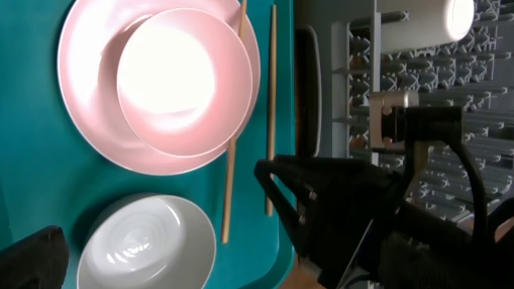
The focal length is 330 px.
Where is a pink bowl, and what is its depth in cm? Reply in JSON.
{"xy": [185, 85], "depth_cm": 31.1}
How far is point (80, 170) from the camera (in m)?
0.28
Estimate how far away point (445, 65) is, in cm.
54.2
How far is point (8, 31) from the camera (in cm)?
24.1
